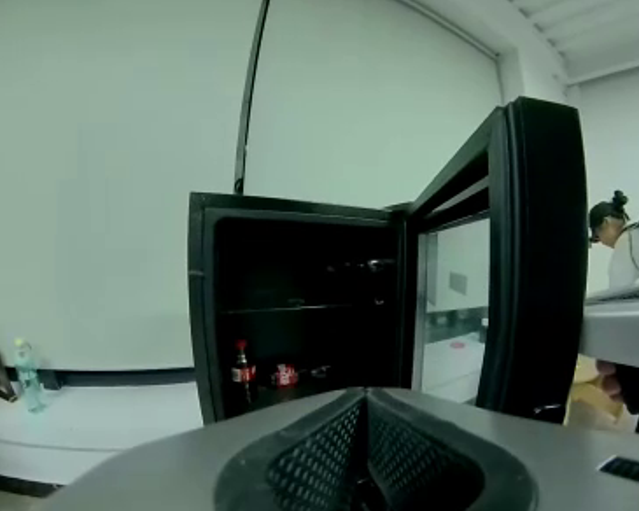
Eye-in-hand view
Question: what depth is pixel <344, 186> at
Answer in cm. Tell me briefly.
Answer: Pixel <344, 186> lies at roughly 114.9 cm from the camera.

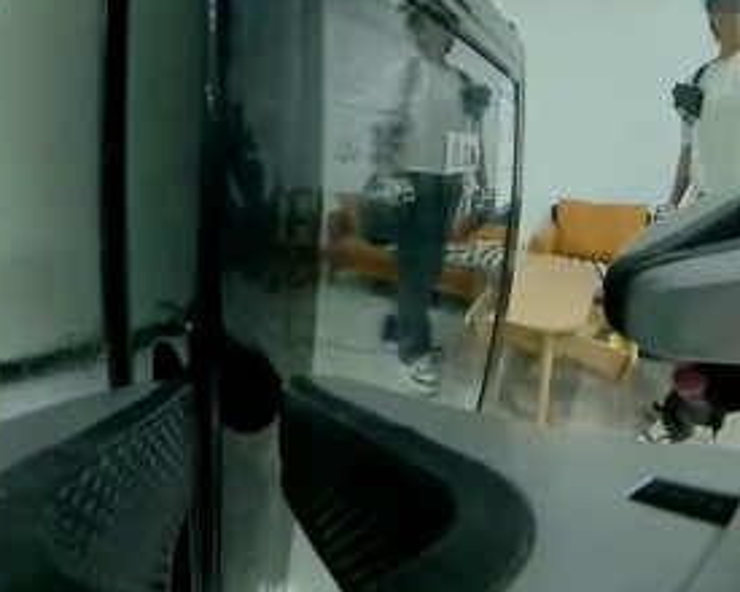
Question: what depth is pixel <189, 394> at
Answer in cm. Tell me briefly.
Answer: Pixel <189, 394> lies at roughly 9.3 cm from the camera.

